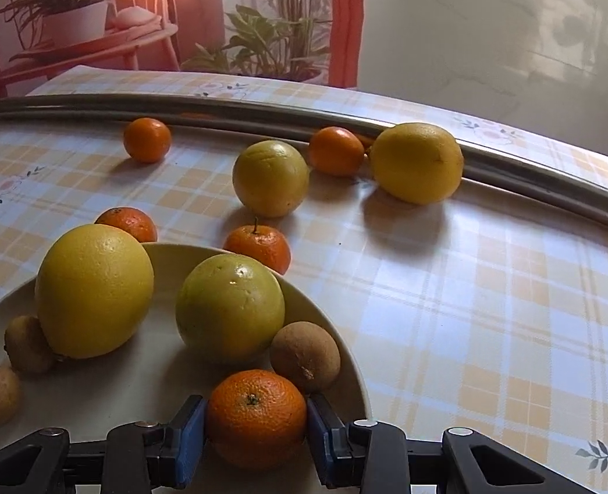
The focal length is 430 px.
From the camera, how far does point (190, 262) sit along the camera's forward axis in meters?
0.21

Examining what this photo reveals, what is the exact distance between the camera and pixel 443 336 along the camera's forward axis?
0.21 metres

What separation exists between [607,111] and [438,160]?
1326mm

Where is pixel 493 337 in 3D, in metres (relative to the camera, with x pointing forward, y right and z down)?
(0.209, 0.100, 0.044)

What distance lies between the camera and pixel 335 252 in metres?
0.25

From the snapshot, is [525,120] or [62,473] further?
[525,120]

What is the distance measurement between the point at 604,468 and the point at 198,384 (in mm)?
200

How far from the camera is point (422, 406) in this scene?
0.18 m

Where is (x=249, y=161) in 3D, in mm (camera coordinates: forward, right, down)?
(252, -31, -51)

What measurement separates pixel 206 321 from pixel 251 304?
1.9cm

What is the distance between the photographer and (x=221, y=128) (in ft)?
1.16

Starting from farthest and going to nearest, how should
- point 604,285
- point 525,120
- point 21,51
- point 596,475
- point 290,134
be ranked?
point 525,120 → point 21,51 → point 290,134 → point 604,285 → point 596,475

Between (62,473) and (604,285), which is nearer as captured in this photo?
(62,473)

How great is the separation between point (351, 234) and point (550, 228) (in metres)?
0.15

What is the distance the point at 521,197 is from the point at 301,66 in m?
0.90

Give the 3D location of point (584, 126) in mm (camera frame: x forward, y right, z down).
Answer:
(1189, 936, -426)

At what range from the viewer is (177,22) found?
0.87 meters

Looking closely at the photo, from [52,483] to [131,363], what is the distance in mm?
131

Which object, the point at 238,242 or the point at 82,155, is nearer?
the point at 238,242

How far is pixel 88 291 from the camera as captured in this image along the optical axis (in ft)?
0.53

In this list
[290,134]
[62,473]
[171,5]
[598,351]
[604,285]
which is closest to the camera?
[62,473]

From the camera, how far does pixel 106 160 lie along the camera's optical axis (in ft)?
1.09

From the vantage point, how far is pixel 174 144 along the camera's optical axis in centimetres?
35.0
